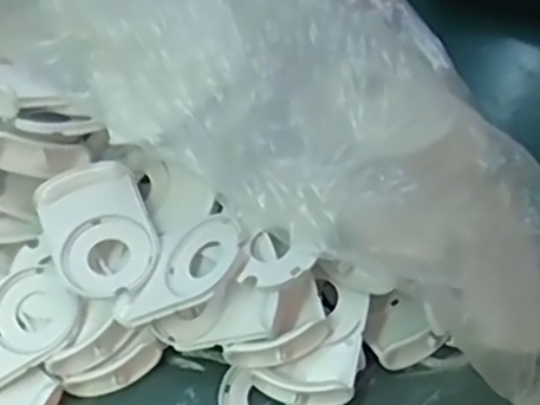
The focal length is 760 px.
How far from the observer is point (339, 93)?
388 mm

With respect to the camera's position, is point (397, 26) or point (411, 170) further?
point (397, 26)

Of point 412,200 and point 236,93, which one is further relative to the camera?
point 236,93

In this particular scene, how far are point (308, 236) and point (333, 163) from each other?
0.041 m

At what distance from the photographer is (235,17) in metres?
0.421

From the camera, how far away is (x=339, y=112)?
387 millimetres

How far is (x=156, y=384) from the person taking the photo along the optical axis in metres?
0.444

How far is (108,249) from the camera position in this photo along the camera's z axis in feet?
1.482

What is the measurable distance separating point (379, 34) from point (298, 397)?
0.197 meters

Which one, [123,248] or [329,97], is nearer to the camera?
[329,97]

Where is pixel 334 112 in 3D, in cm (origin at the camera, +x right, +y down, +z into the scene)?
(3.3, -4.6, 38.8)

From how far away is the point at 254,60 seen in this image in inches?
16.16

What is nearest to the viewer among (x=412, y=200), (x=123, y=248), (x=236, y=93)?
(x=412, y=200)

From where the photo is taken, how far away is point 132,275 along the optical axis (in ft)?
1.425

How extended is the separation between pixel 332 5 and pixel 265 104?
63 millimetres

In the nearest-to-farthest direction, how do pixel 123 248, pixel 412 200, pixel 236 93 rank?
pixel 412 200, pixel 236 93, pixel 123 248

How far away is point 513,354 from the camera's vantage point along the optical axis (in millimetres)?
377

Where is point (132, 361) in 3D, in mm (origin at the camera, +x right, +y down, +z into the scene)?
(-78, 92, 439)

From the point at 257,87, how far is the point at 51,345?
0.186 meters

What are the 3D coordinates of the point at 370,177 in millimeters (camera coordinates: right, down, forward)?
(50, -12, 375)

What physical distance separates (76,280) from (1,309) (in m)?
0.056

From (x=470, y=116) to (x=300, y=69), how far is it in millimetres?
92

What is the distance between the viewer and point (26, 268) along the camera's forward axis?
0.459 metres
